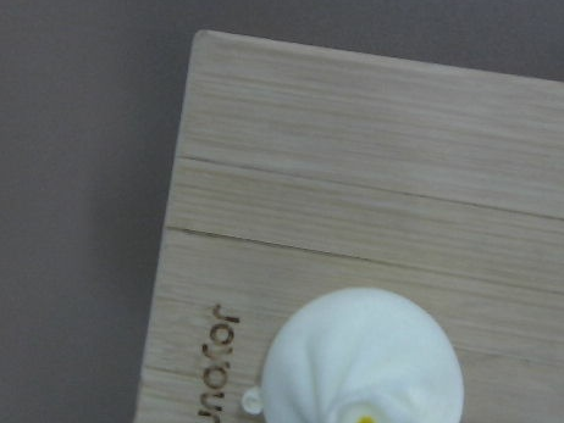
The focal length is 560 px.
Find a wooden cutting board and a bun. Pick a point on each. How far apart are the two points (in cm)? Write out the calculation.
Wooden cutting board: pixel (435, 157), depth ≈ 17.8 cm
Bun: pixel (363, 384), depth ≈ 14.4 cm
Difference across the image ≈ 6.4 cm
Depth difference = 17.8 - 14.4 = 3.4 cm
Straight-line distance = sqrt(difference across the image^2 + depth difference^2) = sqrt(6.4^2 + 3.4^2) = 7.2 cm
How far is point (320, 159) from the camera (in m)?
0.180
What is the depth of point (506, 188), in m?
0.178
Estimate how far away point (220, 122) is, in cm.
18.1
